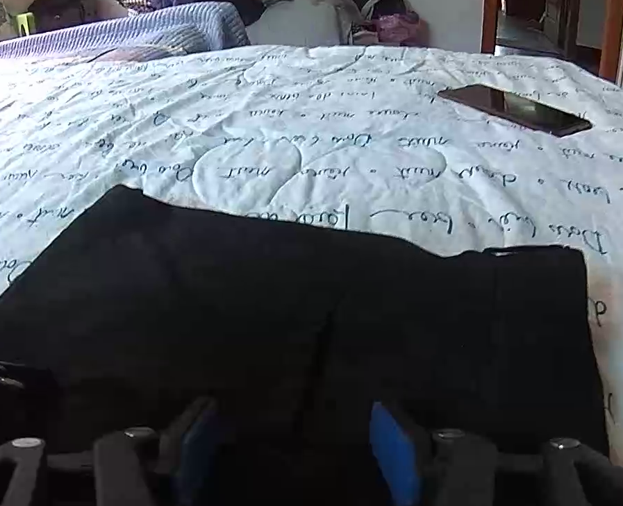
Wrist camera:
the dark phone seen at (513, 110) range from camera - 0.487 m
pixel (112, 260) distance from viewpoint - 0.259 m
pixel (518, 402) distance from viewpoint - 0.160 m
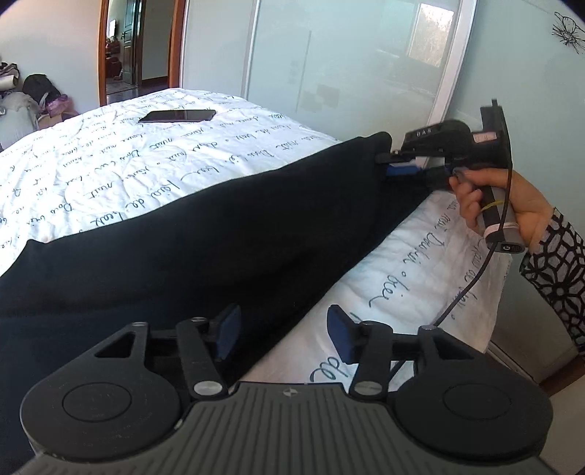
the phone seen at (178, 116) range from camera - 0.497 m
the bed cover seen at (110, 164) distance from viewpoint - 0.333 m
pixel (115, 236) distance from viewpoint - 0.209 m
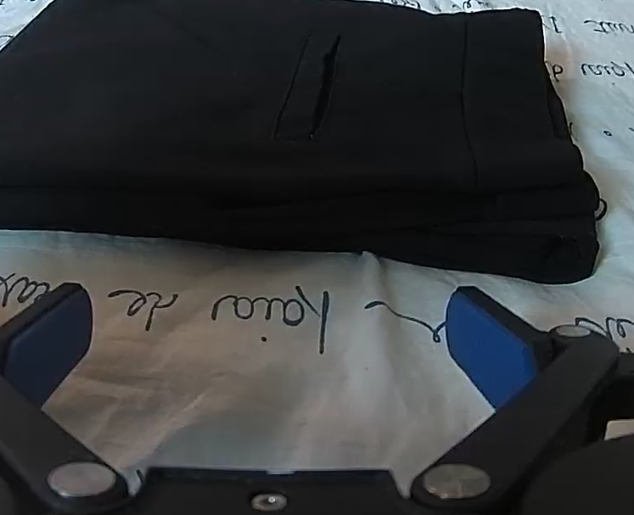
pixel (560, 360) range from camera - 0.086 m
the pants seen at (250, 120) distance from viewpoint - 0.246 m
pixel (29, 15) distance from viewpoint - 0.366 m
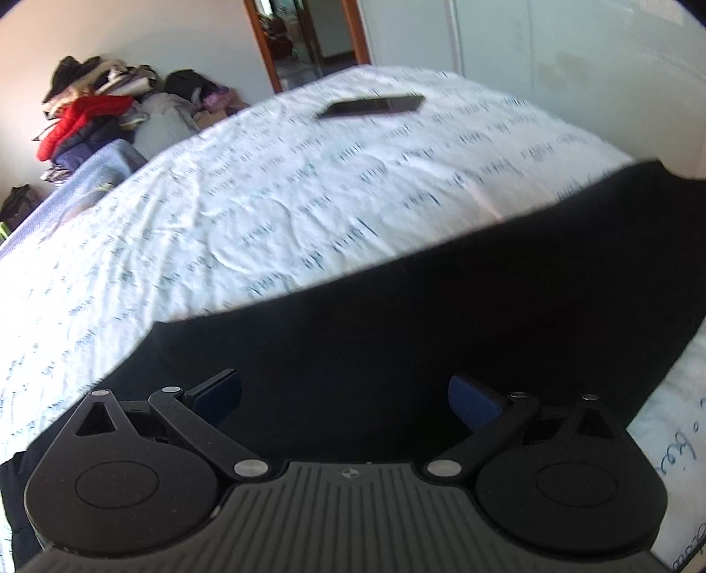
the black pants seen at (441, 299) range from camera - 0.183 m
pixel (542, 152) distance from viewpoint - 0.273 m
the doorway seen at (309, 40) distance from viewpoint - 3.177 m
